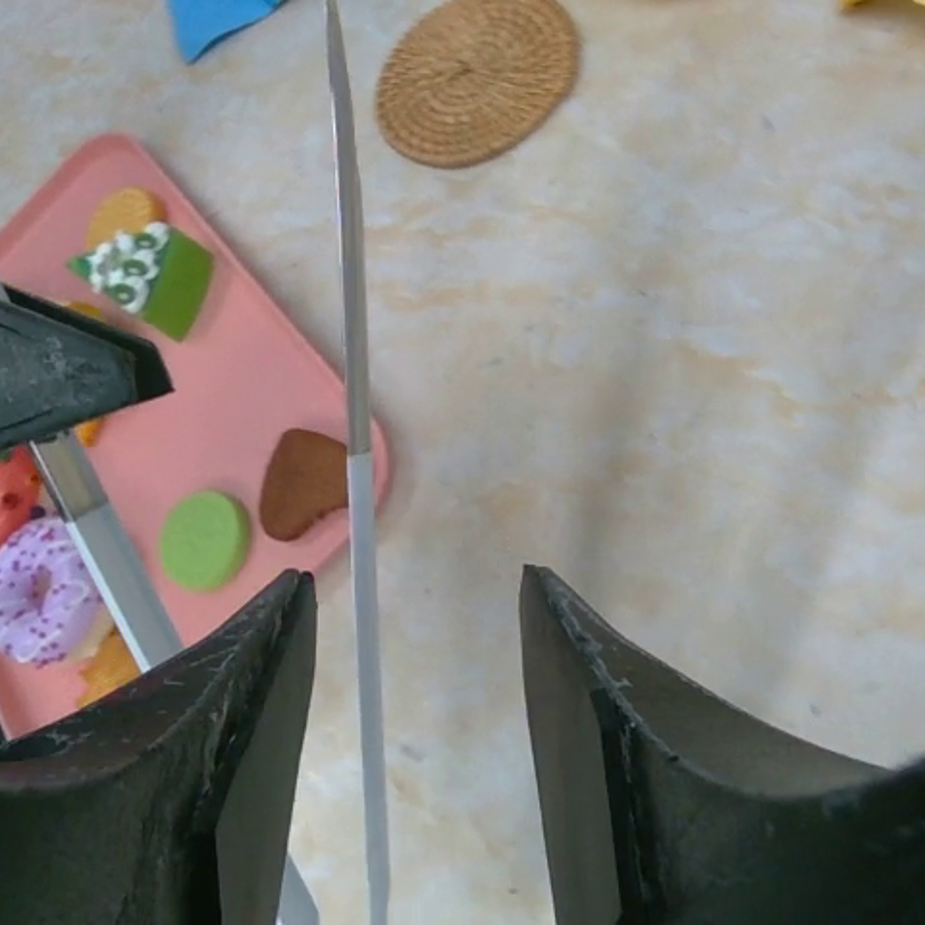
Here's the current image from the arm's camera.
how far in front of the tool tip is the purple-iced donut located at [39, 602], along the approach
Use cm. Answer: about 11.4 cm
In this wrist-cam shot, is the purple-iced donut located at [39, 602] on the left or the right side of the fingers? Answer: left
